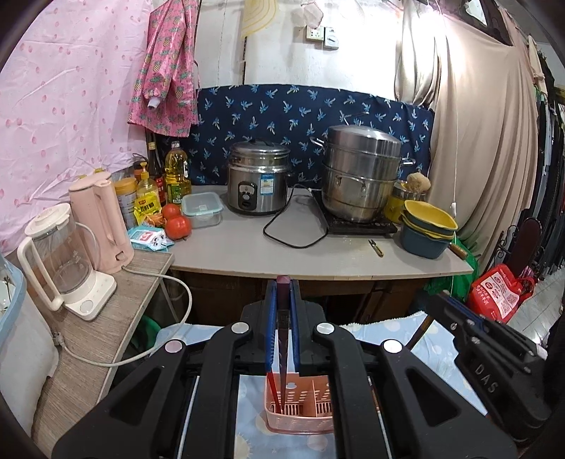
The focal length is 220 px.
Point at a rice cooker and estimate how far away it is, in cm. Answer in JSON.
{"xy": [260, 178], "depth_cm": 74.6}
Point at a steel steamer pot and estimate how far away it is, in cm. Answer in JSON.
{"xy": [362, 173], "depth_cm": 64.9}
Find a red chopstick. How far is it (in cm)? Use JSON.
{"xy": [273, 388], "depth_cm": 21.4}
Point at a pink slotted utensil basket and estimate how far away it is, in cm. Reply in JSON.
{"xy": [300, 406], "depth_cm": 27.9}
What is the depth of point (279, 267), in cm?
58.5
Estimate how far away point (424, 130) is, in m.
0.843
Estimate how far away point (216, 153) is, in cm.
100.1
